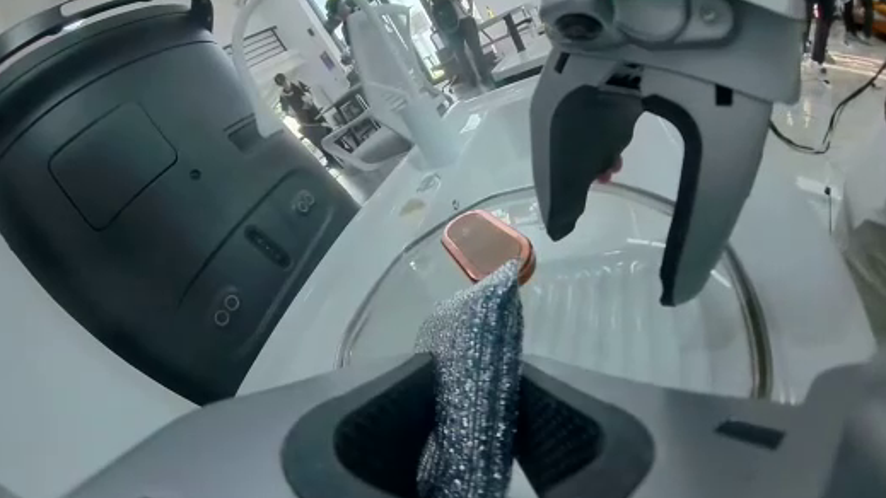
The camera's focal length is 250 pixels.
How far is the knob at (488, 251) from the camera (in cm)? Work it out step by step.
True span ≈ 3.6 cm
Edge pixels: (466, 274), (513, 227)
Span in the image = sqrt((513 - 466)^2 + (274 - 227)^2) = 66 px
Depth = focal length * true span / span in the image = 250 * 3.6 / 66 = 13.6 cm
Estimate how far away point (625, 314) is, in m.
0.162
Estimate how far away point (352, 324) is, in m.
0.228
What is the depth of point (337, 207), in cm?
52.7
